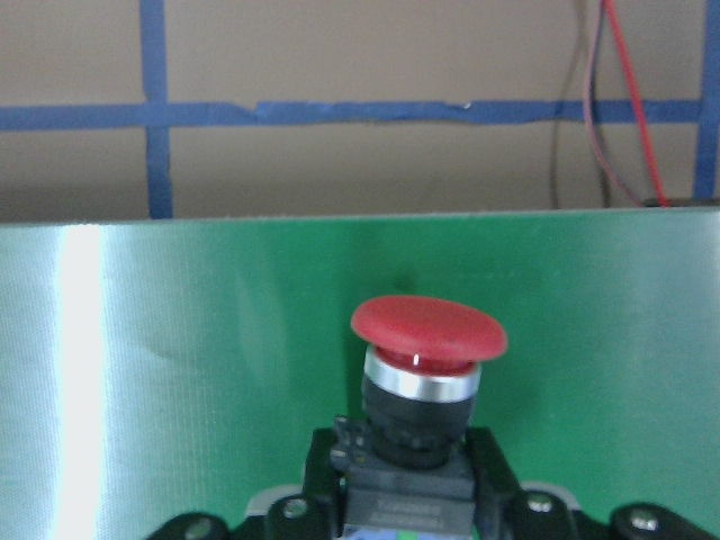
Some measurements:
What's the range from the camera to point (113, 251)? Measure in millimetres. Format: JSON -> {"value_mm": 156}
Depth of point (511, 275) from the viewer? Measure in millimetres. Format: JSON -> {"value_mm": 162}
Give me the range from the camera to point (604, 98). Measure in millimetres. Format: JSON -> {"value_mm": 224}
